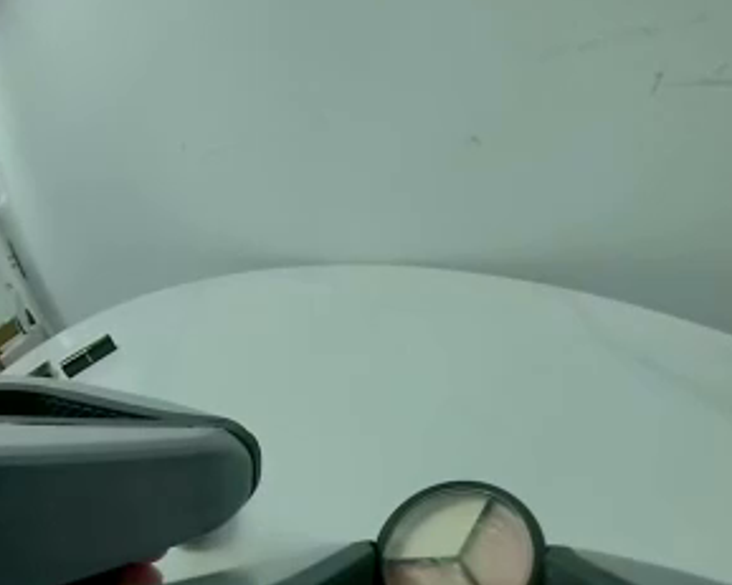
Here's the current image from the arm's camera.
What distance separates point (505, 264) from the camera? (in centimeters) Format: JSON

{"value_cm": 37.0}

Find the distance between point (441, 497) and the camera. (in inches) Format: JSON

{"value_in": 3.8}

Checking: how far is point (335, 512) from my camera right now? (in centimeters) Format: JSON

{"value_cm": 16.7}

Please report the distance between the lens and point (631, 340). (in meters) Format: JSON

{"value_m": 0.215}

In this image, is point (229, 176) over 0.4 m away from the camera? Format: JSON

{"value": true}

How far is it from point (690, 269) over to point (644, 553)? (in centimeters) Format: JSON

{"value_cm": 26.3}

